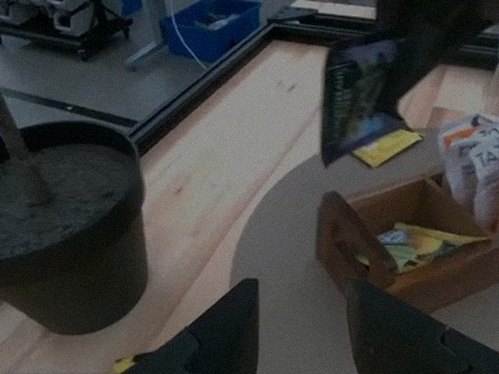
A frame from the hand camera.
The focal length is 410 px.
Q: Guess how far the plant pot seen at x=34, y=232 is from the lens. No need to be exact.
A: about 0.22m
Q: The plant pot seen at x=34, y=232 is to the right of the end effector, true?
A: no
